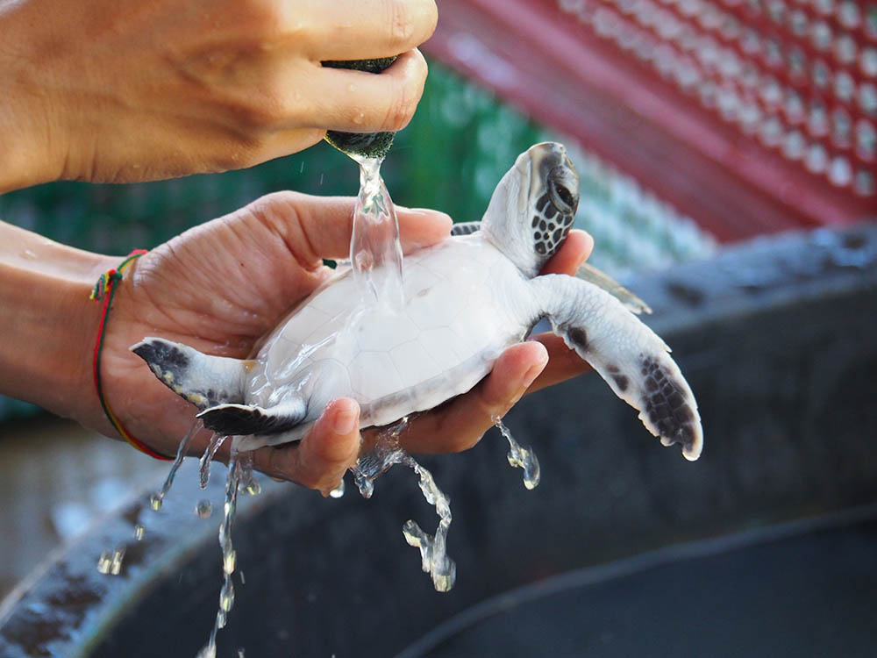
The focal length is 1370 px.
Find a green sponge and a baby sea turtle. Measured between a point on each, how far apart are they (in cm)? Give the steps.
Green sponge: pixel (361, 139), depth ≈ 38.1 cm
Baby sea turtle: pixel (438, 332), depth ≈ 44.0 cm
Difference in the image plane ≈ 5.8 cm
Depth difference = 44.0 - 38.1 = 5.9 cm
Total distance = sqrt(difference in the image plane^2 + depth difference^2) = sqrt(5.8^2 + 5.9^2) = 8.3 cm
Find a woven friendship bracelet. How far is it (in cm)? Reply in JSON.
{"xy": [106, 296], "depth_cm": 47.7}
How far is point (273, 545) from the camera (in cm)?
50.4
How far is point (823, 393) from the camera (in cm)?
63.6
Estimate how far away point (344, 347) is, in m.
0.438
